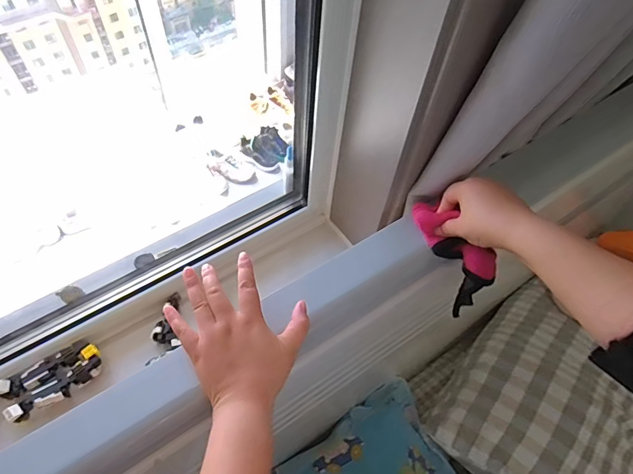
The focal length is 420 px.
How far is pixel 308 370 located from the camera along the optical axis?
1.022 m

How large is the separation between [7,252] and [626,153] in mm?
2226

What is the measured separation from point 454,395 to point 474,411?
5.1 centimetres

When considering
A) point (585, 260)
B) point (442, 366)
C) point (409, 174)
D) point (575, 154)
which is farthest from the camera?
point (575, 154)

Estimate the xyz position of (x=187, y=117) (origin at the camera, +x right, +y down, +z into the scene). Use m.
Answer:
(-0.702, -0.652, 2.205)

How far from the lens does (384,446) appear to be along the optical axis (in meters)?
0.780

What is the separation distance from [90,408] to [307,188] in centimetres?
45.3

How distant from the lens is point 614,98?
106.2 cm

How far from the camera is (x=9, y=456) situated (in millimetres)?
439

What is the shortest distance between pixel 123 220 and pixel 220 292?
1.627 m

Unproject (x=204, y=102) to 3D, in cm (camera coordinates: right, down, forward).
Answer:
(-62.3, -74.4, 225.6)

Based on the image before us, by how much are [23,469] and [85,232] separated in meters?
1.561

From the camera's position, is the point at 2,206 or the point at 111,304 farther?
the point at 2,206

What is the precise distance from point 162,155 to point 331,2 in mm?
1804

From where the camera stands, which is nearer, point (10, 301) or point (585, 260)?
point (585, 260)

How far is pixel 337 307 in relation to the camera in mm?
1021

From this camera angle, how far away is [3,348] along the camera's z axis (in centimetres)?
57.3

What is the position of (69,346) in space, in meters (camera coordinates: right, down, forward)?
(-0.361, 0.160, 0.584)

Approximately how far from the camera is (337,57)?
1.649 feet

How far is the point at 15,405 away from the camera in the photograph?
1.706 ft

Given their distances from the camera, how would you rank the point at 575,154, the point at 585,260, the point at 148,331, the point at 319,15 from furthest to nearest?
the point at 575,154 → the point at 148,331 → the point at 319,15 → the point at 585,260

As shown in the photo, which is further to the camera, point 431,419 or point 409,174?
point 431,419

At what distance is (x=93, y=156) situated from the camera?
2024 millimetres
